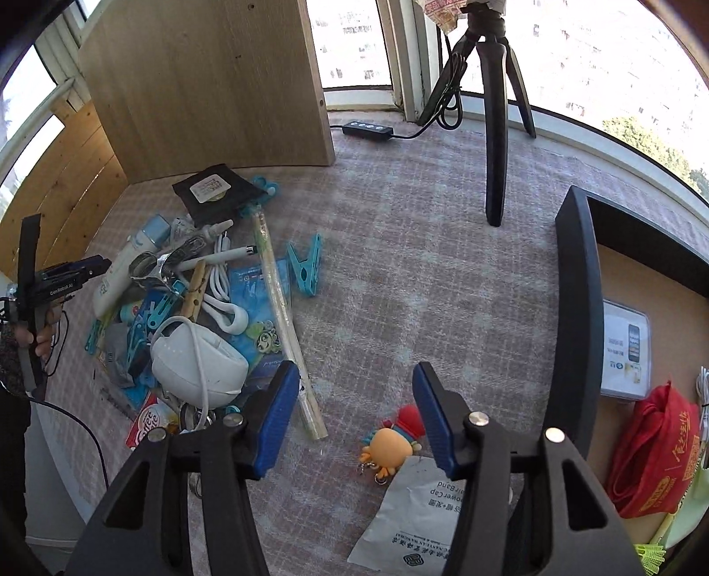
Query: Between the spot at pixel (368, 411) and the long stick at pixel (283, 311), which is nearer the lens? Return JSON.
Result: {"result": "spot at pixel (368, 411)"}
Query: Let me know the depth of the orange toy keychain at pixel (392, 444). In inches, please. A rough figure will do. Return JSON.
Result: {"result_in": 5}
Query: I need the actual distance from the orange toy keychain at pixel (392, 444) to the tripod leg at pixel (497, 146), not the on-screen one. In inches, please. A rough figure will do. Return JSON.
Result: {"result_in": 9}
